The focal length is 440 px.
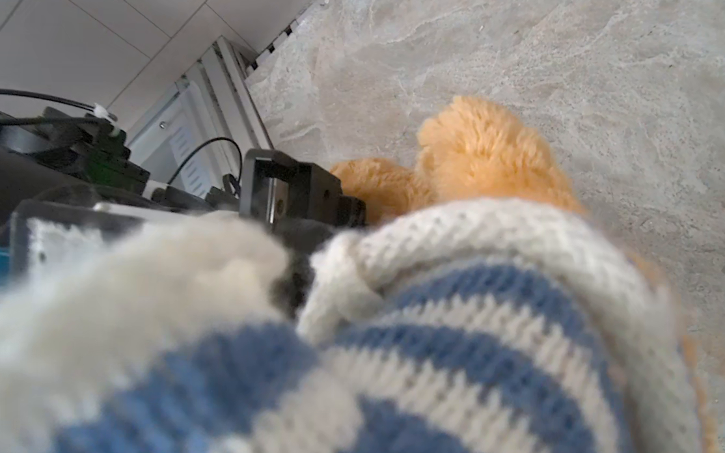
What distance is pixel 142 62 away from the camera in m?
0.638

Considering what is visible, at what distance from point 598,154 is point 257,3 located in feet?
1.530

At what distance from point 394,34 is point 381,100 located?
0.068 m

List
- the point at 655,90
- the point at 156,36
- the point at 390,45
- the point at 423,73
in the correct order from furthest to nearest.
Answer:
the point at 156,36, the point at 390,45, the point at 423,73, the point at 655,90

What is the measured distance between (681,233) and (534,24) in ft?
0.736

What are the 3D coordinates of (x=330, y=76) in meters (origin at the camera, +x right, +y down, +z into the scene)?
(-0.032, -0.150, 0.540)

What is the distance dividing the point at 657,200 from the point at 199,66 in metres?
0.572

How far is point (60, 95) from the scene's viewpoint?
63.2cm

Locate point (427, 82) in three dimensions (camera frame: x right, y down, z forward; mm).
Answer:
(68, -130, 472)

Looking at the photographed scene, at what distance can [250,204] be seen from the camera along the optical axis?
182 millimetres

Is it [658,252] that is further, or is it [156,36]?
[156,36]

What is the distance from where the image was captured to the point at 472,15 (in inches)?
18.34

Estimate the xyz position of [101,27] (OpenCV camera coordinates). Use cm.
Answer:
(-29.1, -20.3, 59.2)

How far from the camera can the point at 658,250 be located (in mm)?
321

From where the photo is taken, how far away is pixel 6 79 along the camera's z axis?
596mm

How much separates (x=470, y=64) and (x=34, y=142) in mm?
351

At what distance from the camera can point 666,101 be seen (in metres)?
0.351

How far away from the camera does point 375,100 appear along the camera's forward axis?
50.0 centimetres

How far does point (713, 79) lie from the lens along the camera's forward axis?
0.338 meters

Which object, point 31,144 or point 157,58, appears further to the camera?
point 157,58

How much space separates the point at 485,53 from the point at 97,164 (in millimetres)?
341

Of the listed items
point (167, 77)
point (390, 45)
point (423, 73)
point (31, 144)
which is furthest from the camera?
point (167, 77)
